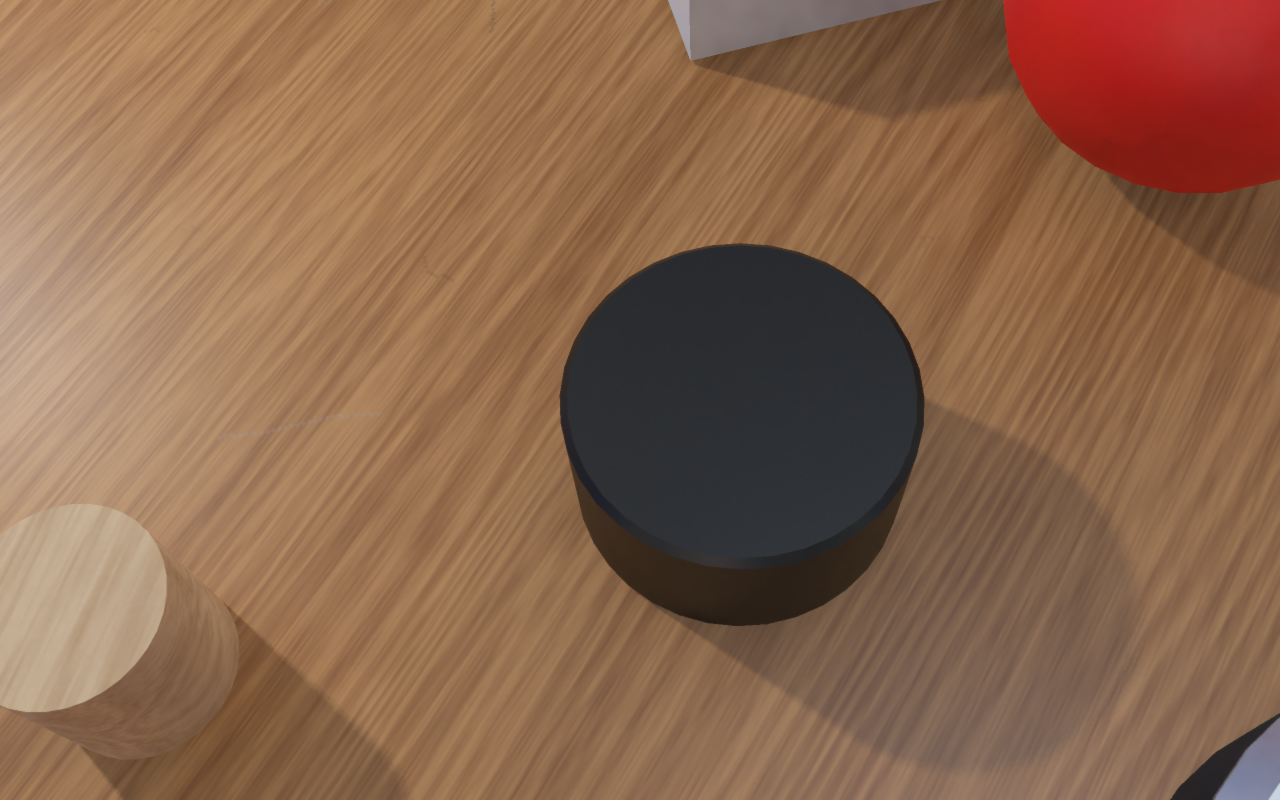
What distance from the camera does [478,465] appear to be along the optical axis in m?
0.21

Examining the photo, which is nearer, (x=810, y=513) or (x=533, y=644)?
(x=810, y=513)

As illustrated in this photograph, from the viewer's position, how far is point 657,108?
0.799ft

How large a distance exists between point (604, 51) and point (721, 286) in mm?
78

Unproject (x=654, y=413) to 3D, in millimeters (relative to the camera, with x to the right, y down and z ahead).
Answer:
(2, 2, 184)

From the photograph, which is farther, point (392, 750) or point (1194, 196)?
point (1194, 196)

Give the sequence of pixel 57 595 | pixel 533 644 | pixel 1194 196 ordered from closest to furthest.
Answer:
pixel 57 595
pixel 533 644
pixel 1194 196

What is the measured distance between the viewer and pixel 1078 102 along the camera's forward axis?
20.3 cm

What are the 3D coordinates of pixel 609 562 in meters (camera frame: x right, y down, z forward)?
(-0.005, 0.025, 0.200)

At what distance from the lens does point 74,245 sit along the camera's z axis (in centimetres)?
23.6

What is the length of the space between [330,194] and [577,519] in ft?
0.26

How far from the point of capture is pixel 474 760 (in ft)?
0.63

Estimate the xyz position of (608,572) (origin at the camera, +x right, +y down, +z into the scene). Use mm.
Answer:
(-5, 27, 203)

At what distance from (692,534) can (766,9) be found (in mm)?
112

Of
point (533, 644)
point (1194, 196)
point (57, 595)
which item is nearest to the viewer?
point (57, 595)

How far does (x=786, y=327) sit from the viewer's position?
0.19 m

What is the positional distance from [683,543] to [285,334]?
0.09 m

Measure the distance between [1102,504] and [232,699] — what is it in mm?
137

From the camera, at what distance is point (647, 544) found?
6.95 inches

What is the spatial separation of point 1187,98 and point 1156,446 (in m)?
0.05

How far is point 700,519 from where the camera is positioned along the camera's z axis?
17.6 cm

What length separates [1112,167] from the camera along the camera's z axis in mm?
213
